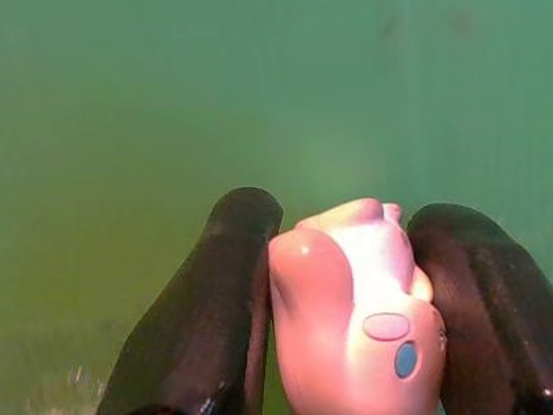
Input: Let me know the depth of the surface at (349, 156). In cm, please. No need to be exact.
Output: 11 cm
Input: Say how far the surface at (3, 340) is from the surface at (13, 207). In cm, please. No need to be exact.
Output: 3 cm
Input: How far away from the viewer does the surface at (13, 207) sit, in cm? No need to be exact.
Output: 11 cm
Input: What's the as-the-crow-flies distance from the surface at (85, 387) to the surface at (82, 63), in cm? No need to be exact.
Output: 7 cm
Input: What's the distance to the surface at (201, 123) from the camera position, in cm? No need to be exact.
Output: 10 cm
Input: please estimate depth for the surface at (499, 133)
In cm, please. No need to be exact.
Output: 10 cm
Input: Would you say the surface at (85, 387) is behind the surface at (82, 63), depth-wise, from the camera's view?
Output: yes
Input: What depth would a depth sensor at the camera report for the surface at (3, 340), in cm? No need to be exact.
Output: 12 cm
